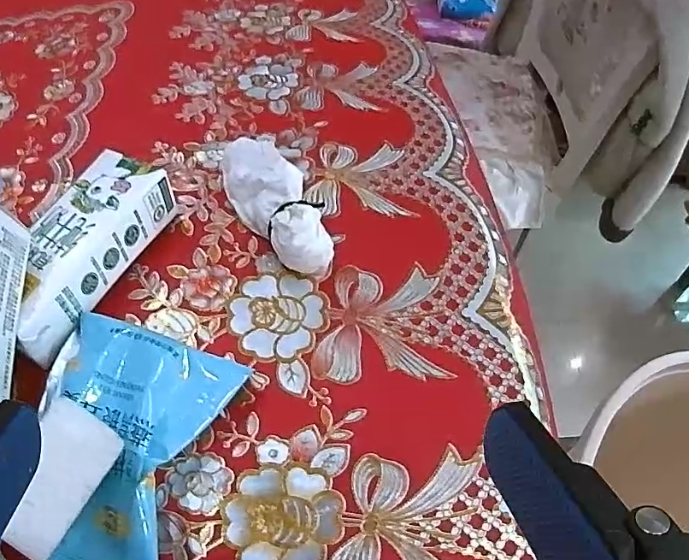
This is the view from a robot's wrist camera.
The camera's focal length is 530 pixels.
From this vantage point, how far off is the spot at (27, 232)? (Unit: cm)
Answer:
Close to 20.9 cm.
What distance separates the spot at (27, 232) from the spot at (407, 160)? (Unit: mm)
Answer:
Roughly 232 mm in a straight line.
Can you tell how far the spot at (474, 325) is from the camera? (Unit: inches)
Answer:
Depth: 10.6 in.
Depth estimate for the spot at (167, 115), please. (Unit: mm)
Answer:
343 mm from the camera.
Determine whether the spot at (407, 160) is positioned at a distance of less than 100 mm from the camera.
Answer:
no
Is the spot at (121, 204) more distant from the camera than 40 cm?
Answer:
no
